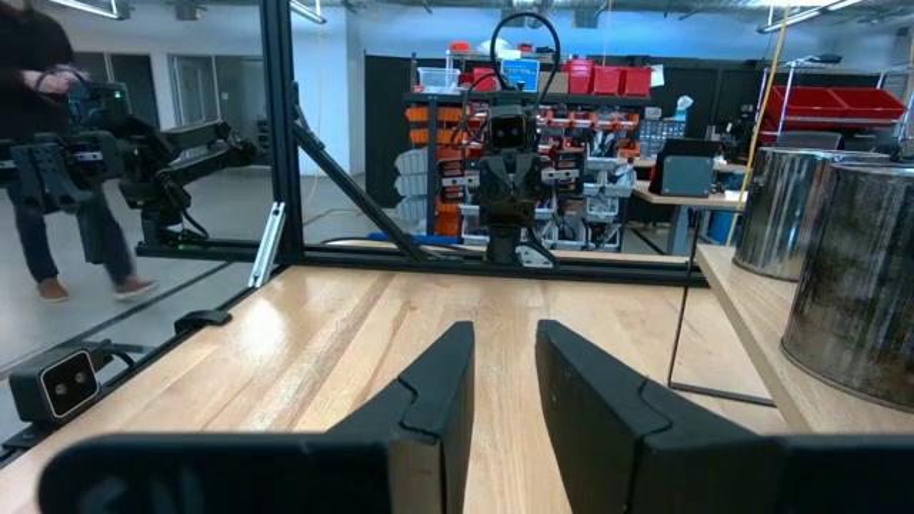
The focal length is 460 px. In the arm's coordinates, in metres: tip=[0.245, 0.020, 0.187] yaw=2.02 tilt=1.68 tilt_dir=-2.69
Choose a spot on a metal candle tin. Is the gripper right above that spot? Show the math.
Metal candle tin: pixel (849, 337)
Where the gripper would land: below the picture
Error right in the picture: about 0.142 m
Error up in the picture: about 0.062 m
Picture right, in the arm's axes = (cos(yaw), sin(yaw)) = (cos(2.02), sin(2.02)) = (-0.434, 0.901)
Picture up, in the arm's axes = (-sin(yaw), cos(yaw)) = (-0.901, -0.434)
Move = error right * picture right + error up * picture up = 0.142 * (-0.434, 0.901) + 0.062 * (-0.901, -0.434) = (-0.117, 0.101) m
New position = tip + move = (0.245, 0.020) + (-0.117, 0.101) = (0.128, 0.121) m
Length of the move = sqrt((-0.117)^2 + 0.101^2) = 0.155 m
Lined up (within 0.02 m)? 0.155 >= 0.02, so no
